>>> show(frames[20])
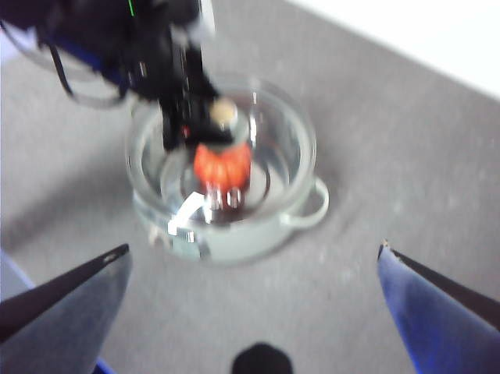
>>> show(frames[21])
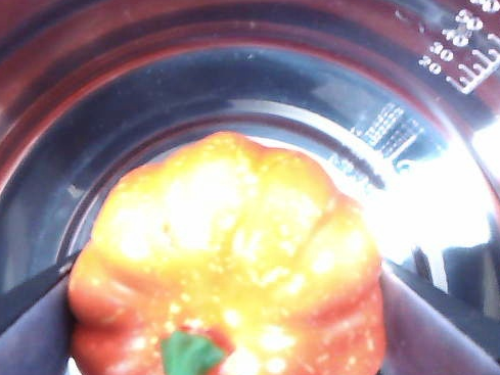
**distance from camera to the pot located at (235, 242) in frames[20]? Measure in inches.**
about 16.6 inches

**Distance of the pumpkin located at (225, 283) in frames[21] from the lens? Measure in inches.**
about 3.6 inches

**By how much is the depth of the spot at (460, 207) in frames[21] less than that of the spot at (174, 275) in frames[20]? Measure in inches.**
13.1 inches

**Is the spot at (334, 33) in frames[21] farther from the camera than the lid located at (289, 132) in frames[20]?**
no

